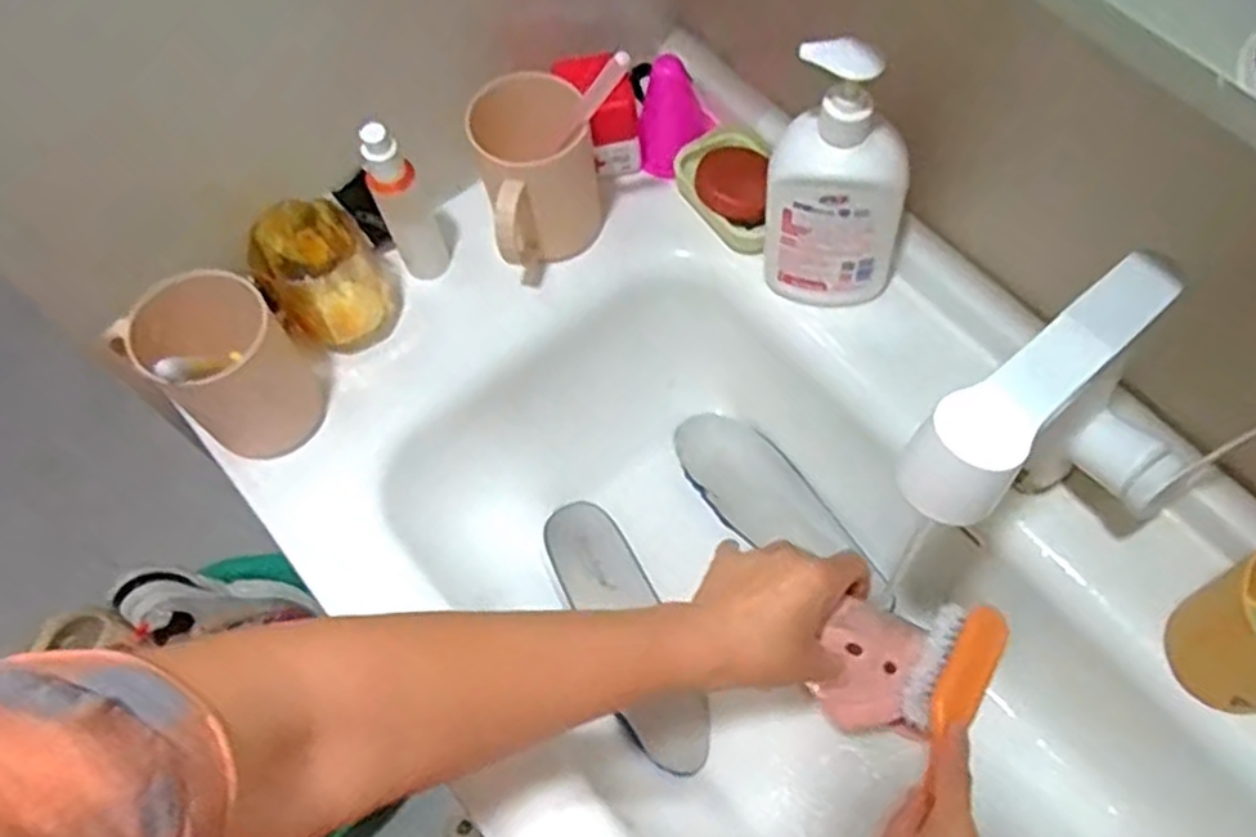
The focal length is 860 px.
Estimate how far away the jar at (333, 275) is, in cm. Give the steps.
Edges: (270, 206), (373, 345)
Actual size ≈ 13.2 cm
Apparent size = √((373 - 270)² + (345 - 206)²) = 173 px
Depth = focal length × actual size / apparent size = 860 × 13.2 / 173 = 65.6 cm
